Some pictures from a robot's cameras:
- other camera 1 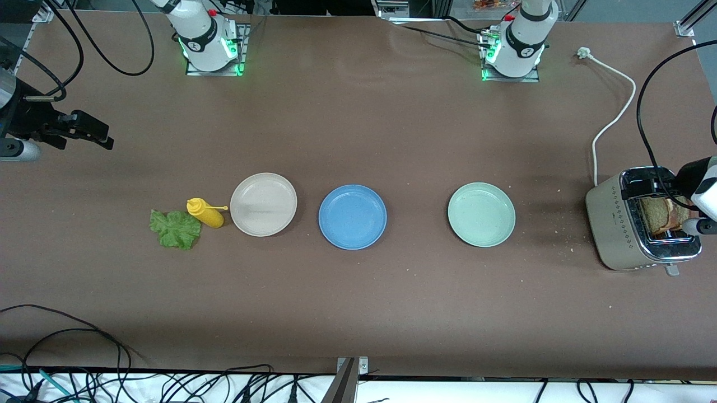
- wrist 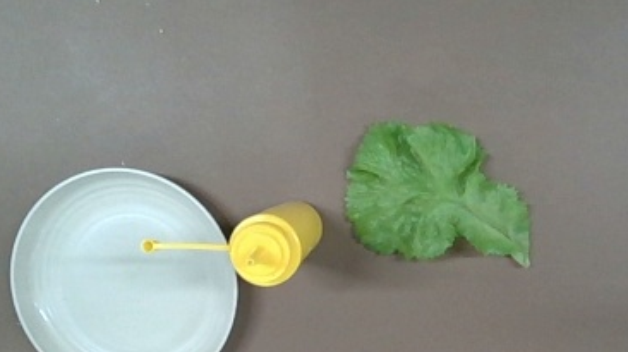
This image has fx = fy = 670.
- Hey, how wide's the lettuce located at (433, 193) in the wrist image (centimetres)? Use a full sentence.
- The real width of the lettuce located at (433, 193) in the wrist image is roughly 14.7 centimetres.
